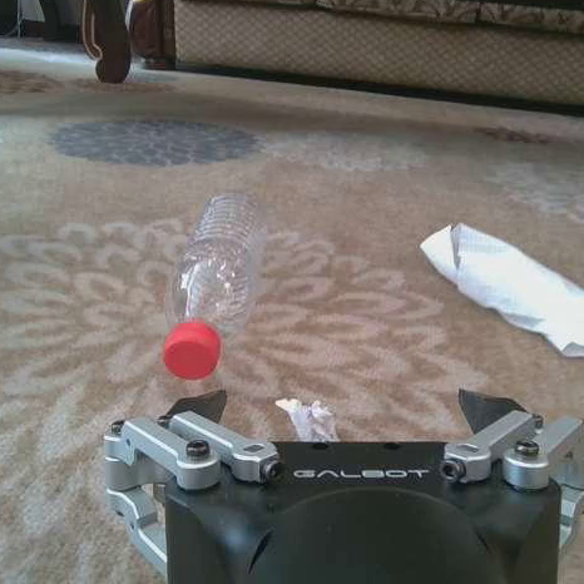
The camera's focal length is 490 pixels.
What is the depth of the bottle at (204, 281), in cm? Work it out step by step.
Actual size ≈ 6.0 cm
Edge pixels: (175, 268), (254, 304)
Size in the image = √((254 − 175)² + (304 − 268)²) = 87 px
Depth = focal length × actual size ÷ size in the image = 490 × 6.0 ÷ 87 = 33.8 cm
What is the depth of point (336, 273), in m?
0.463
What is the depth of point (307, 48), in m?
1.787
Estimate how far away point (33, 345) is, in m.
0.327
